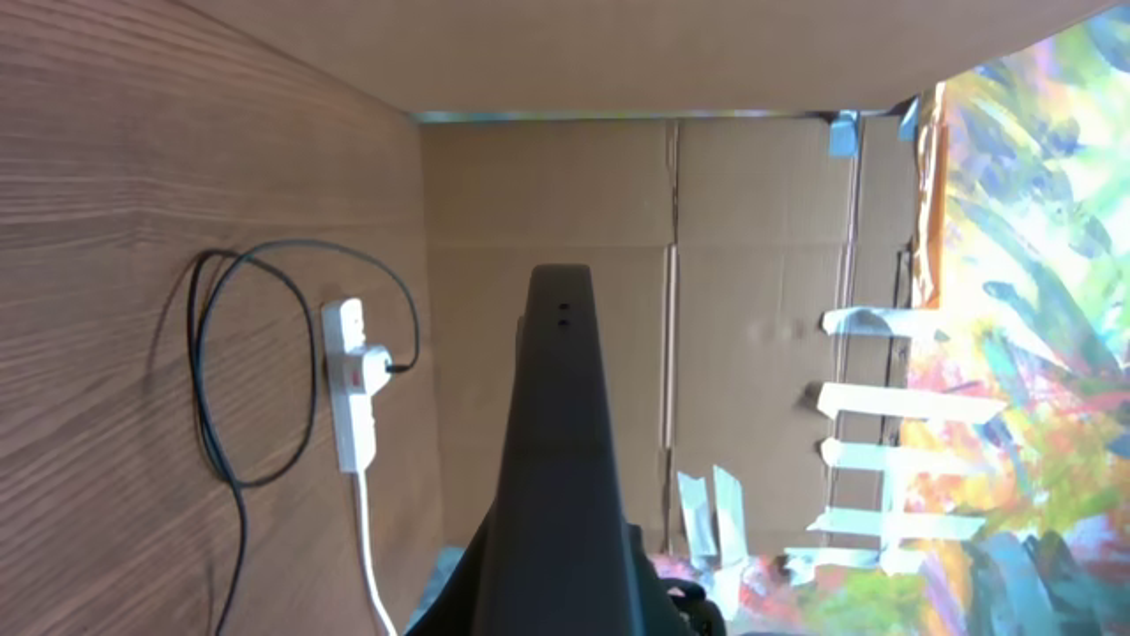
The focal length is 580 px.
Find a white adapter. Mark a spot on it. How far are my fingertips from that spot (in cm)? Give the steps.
Where the fingertips would meet: at (560, 522), depth ≈ 9.5 cm
White adapter: at (359, 361), depth ≈ 64.1 cm
Ahead = object depth − fingertip depth = 64.1 − 9.5 = 54.6 cm
Right of the fingertips ≈ -23.0 cm
Down from the fingertips ≈ 1.4 cm
Distance = √(ahead² + right² + down²) = √(54.6² + (-23.0)² + 1.4²) = 59.3 cm
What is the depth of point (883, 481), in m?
1.061
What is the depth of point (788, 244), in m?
0.988
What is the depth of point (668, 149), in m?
0.973
